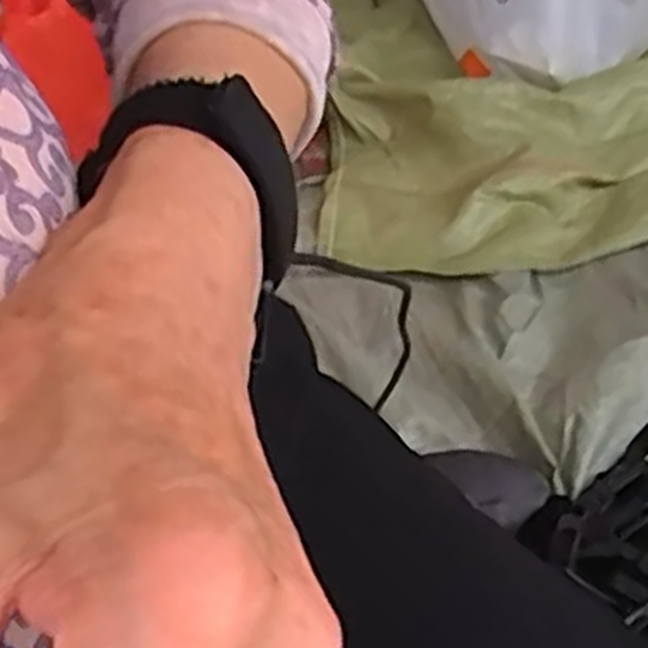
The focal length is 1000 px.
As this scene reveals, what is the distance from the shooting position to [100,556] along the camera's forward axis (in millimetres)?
149

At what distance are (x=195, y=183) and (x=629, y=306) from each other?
0.720 metres

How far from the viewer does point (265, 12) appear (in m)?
0.287

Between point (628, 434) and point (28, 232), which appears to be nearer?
point (28, 232)

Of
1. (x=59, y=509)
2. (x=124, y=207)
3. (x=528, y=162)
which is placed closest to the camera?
(x=59, y=509)

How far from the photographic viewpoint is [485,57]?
41.68 inches

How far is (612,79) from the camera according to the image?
102.6 centimetres

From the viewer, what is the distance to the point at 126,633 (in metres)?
0.141

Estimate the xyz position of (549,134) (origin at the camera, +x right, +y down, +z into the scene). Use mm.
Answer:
(227, -190, 996)

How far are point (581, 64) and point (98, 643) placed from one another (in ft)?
3.493

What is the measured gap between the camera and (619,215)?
96.4cm

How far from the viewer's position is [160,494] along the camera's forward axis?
154mm

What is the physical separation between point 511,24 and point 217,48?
0.814 metres

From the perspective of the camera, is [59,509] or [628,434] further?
[628,434]

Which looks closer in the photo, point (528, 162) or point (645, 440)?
point (645, 440)

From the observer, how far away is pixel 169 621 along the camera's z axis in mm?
141

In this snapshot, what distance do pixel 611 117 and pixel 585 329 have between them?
0.869ft

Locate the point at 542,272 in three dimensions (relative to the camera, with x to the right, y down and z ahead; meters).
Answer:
(0.204, -0.048, 0.918)

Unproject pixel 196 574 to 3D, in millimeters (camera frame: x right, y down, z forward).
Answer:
(-18, 36, 144)

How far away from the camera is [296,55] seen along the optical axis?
0.294m

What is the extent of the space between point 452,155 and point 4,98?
2.665 ft

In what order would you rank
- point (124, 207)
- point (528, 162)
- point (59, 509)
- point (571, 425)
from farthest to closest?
point (528, 162), point (571, 425), point (124, 207), point (59, 509)

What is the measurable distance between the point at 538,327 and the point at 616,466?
17.5cm
